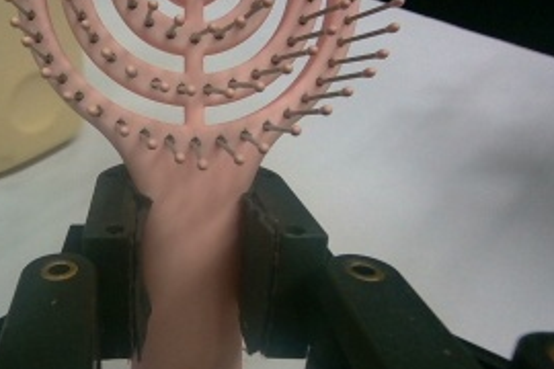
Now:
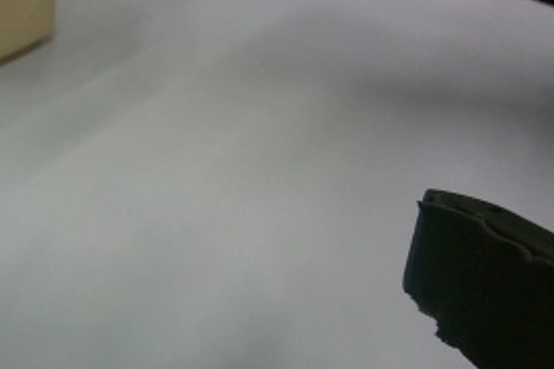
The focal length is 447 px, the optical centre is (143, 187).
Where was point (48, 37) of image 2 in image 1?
[73, 139]
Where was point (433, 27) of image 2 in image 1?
[523, 136]
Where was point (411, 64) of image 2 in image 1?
[491, 187]
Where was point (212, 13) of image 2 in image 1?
[257, 110]
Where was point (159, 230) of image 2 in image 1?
out of view
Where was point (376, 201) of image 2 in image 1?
out of view
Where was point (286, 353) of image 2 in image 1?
out of view
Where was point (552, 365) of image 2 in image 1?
on the gripper
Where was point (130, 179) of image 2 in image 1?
hidden
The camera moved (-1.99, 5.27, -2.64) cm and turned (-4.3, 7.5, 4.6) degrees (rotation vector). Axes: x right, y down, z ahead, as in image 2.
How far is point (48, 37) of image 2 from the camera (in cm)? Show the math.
In image 1: (73, 139)
Lens distortion: small
With the camera's turn undone = (73, 139) rotated by (4.3, -7.5, -4.6) degrees = (5, 111)
Parallax in y = 111 − 37 = 74 px
Pixels from centre = 111 − 187 = -76 px
Depth = (focal length × move down − pixels from centre × move ahead) ÷ parallax = (447 × 5.27 − (-76) × (-2.64)) ÷ 74 = (2355.69 − 200.64) ÷ 74 = 2155.05 ÷ 74 = 29.1 cm
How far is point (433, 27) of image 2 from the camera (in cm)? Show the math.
In image 1: (523, 136)
Lens distortion: small
With the camera's turn undone = (523, 136) rotated by (4.3, -7.5, -4.6) degrees = (430, 82)
Parallax in y = 82 − 27 = 55 px
Pixels from centre = 82 − 187 = -105 px
Depth = (focal length × move down − pixels from centre × move ahead) ÷ parallax = (447 × 5.27 − (-105) × (-2.64)) ÷ 55 = (2355.69 − 277.2) ÷ 55 = 2078.49 ÷ 55 = 37.8 cm
